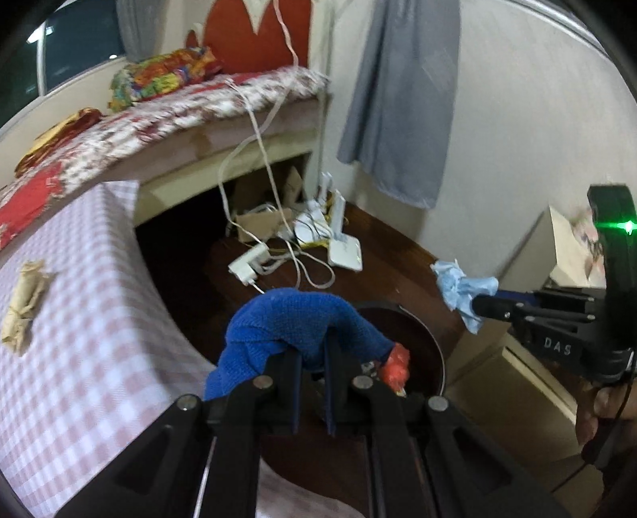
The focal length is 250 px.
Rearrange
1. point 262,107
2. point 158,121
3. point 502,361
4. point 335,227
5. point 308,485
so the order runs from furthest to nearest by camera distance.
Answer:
point 335,227 > point 262,107 > point 158,121 > point 308,485 > point 502,361

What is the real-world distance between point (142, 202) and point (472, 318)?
2.232ft

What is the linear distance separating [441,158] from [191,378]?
57.4 centimetres

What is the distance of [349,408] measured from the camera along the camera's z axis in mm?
66

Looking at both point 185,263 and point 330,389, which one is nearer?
point 330,389

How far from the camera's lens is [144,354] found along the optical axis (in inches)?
5.74

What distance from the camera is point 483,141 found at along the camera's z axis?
0.473 meters

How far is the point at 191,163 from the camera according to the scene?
0.539 meters

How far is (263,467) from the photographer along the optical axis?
155 mm

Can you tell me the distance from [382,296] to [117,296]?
0.696 m

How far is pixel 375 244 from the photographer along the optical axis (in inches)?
35.02

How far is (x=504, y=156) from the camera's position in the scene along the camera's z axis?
1.477 ft

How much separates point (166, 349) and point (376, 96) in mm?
629

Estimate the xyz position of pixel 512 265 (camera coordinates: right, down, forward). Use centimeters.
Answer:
(57.1, 1.0, 55.8)

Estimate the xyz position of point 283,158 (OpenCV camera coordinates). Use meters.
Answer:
(-0.117, -0.341, 0.781)

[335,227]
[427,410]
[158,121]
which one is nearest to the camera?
[427,410]

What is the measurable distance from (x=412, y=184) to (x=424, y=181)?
2.9 centimetres

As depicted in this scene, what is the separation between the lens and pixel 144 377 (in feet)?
0.422

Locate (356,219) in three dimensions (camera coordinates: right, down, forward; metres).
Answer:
(0.150, -0.155, 0.942)

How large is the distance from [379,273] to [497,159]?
524mm

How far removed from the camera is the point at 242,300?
691 mm

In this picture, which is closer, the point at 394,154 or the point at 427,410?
the point at 427,410
